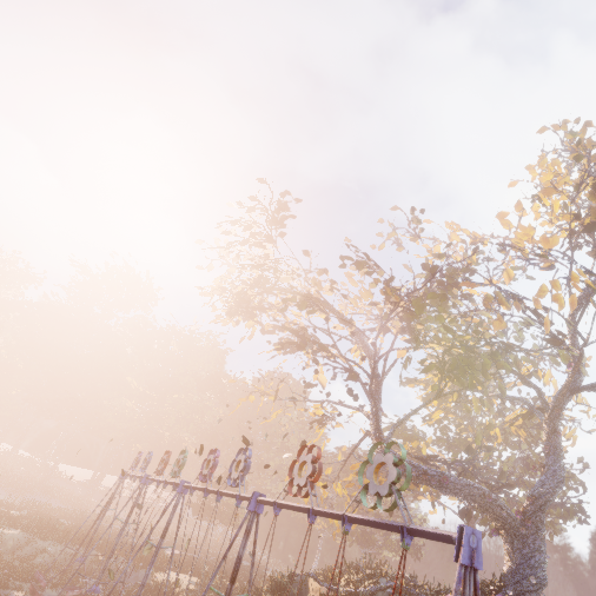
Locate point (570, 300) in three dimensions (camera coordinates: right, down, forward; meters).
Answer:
(9.18, 0.11, 11.97)

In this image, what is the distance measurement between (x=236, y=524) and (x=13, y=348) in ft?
172

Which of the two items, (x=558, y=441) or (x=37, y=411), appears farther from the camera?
(x=37, y=411)

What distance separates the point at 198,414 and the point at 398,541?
146 ft

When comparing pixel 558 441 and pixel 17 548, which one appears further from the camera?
pixel 17 548

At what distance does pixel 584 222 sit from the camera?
2432 centimetres

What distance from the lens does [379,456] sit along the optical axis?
658 centimetres

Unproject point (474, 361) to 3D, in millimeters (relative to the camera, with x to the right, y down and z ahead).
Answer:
(9620, 3452, 19752)

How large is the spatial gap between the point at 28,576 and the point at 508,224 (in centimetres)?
3405

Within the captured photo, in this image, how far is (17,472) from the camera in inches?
2245

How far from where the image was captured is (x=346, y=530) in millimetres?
6420

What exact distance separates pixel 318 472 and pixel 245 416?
60048 millimetres

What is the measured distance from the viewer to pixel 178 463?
16.0 m

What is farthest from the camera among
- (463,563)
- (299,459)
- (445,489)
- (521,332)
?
(521,332)

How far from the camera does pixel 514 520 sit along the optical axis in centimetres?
1799

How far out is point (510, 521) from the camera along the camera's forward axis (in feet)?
59.0

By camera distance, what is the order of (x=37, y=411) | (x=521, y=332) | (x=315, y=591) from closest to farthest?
1. (x=315, y=591)
2. (x=521, y=332)
3. (x=37, y=411)

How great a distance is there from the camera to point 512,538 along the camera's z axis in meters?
17.5

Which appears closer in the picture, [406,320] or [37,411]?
[406,320]

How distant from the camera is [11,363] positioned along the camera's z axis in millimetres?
72336

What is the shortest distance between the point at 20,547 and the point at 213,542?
3694 cm

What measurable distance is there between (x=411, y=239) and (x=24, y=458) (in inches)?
3753

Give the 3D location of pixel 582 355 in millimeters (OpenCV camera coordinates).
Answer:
(13435, 2714, 16732)
